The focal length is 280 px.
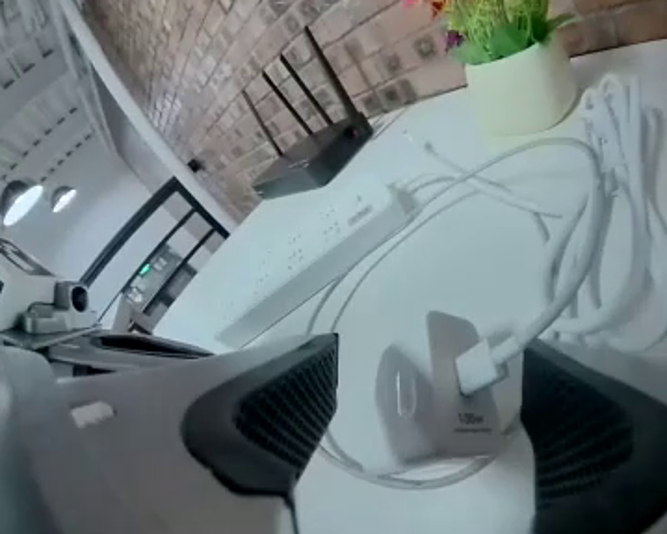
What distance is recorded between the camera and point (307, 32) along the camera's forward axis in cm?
35.0

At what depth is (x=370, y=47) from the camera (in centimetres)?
41.9

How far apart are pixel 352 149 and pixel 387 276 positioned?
12.22 inches

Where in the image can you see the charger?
[441,389]

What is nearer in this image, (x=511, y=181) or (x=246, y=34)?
(x=511, y=181)

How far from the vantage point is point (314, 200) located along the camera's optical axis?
16.53 inches

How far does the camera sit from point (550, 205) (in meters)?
0.137

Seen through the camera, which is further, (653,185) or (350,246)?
(350,246)

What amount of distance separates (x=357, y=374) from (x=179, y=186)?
5.938 feet

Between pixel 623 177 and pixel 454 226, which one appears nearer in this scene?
pixel 623 177

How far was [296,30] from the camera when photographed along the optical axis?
48.7 cm

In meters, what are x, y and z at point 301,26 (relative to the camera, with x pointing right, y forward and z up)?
(-0.103, 0.471, 0.479)

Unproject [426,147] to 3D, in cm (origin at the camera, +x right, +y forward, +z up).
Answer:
(10.8, 30.7, 14.4)

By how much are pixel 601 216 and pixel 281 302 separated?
0.250 meters

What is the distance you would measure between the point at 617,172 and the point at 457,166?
152 mm

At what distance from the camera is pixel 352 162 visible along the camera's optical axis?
1.420 ft

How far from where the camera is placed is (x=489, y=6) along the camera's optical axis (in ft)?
0.417

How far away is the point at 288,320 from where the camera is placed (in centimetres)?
26.2
